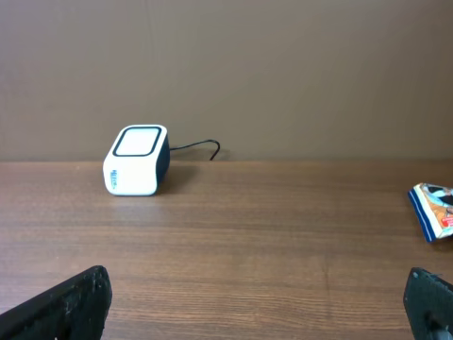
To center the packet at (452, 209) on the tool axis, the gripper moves 0.257 m to the right and 0.145 m down.
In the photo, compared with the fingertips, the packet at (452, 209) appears higher.
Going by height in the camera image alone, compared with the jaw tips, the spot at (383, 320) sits lower.
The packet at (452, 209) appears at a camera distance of 0.404 m.
